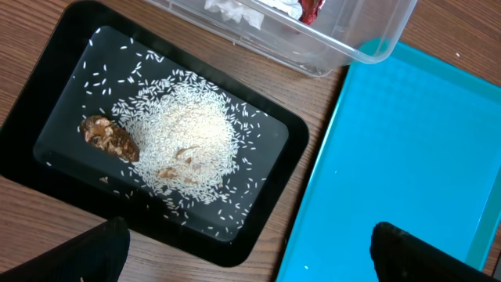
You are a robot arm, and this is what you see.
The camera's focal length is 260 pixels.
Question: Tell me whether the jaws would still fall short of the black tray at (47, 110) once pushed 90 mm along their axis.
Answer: Yes.

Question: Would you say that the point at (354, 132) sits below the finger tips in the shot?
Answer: No.

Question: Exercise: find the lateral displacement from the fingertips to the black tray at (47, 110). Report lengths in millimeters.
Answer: Left 213 mm.

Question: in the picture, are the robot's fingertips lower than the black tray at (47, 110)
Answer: Yes.

